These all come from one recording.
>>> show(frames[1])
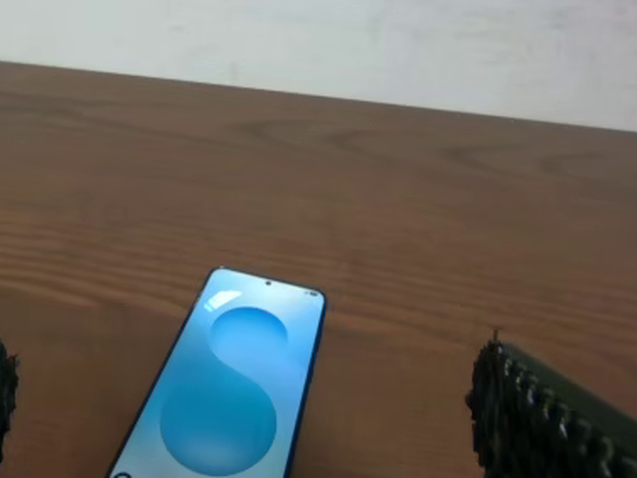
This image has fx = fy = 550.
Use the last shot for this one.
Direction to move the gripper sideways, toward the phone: left.
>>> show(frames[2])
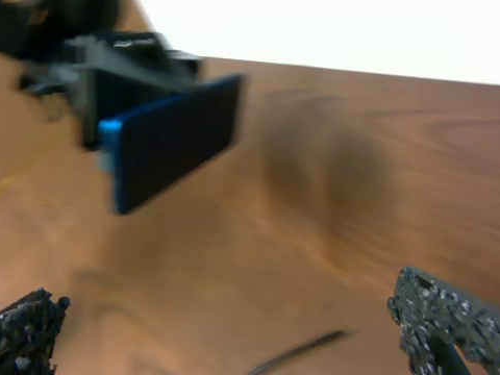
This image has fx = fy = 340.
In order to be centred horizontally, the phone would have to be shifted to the right.
